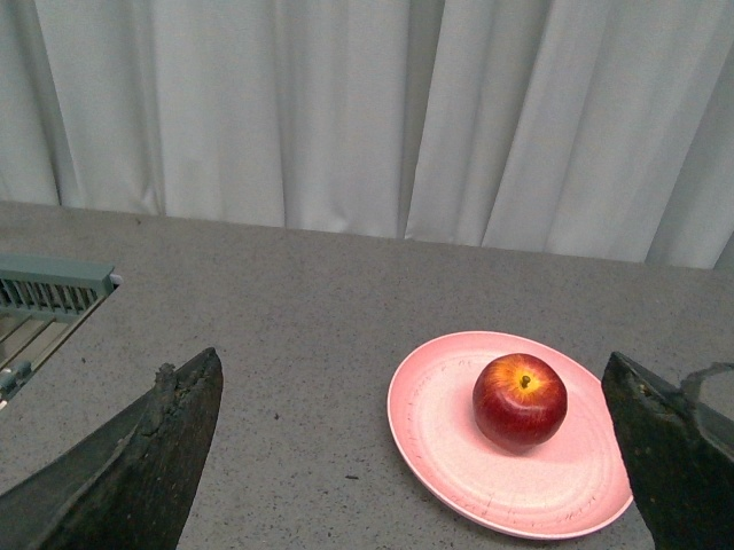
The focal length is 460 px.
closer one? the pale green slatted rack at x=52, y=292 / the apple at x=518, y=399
The apple
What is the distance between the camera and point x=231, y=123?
About 68.4 cm
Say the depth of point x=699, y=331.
About 59.8 cm
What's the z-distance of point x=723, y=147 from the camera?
About 65.0 cm
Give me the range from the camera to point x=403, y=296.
About 62.3 cm
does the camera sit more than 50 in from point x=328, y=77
Nope
